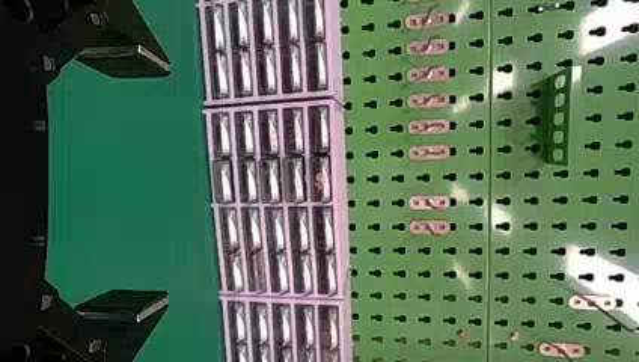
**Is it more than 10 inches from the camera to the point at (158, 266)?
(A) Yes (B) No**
(A)

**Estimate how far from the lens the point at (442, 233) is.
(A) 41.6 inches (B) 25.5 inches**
(B)

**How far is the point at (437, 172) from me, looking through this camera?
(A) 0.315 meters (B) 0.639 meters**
(B)

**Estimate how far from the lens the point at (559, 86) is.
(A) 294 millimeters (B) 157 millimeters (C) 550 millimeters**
(C)

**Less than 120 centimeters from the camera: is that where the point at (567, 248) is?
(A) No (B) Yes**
(B)

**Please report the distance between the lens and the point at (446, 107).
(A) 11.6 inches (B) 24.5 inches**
(B)

